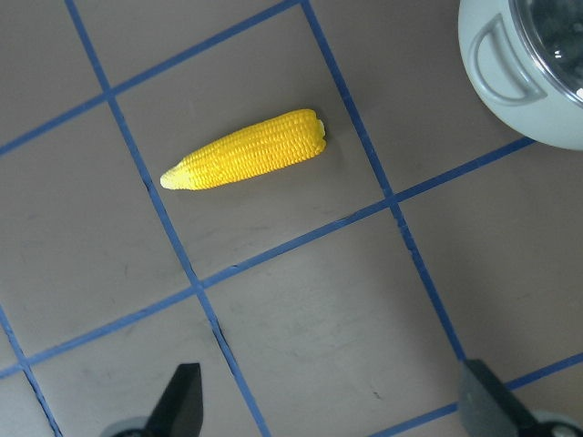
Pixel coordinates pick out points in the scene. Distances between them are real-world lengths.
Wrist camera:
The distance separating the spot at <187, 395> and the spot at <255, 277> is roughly thirty-five centimetres.
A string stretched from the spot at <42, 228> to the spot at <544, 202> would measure fifty-six centimetres.
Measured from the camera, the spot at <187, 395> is thirteen centimetres away.
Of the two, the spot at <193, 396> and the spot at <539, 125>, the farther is the spot at <539, 125>.
